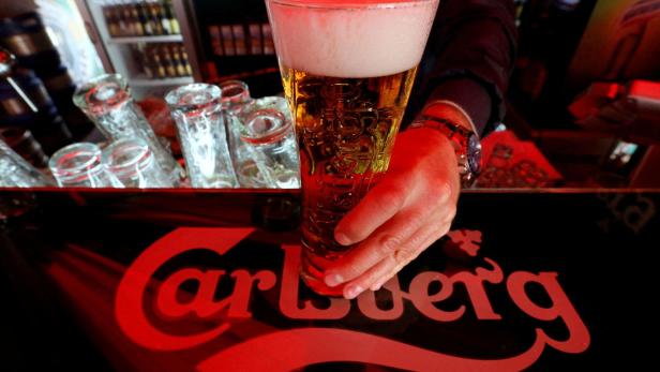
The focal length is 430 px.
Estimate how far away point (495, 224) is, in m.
0.41
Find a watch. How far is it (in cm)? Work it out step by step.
Location: (459, 143)
Edges: (428, 115), (479, 170)
Size in the image = √((479 - 428)² + (170 - 115)²) = 75 px
Physical size ≈ 7.5 cm
Depth = focal length × physical size / size in the image = 430 × 7.5 / 75 = 43.0 cm
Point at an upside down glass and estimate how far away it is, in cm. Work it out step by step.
Location: (122, 117)
Edges: (86, 83), (181, 174)
Size in the image = √((181 - 86)² + (174 - 83)²) = 132 px
Physical size ≈ 14.9 cm
Depth = focal length × physical size / size in the image = 430 × 14.9 / 132 = 48.5 cm
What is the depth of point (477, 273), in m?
0.36
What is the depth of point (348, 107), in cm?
29.0
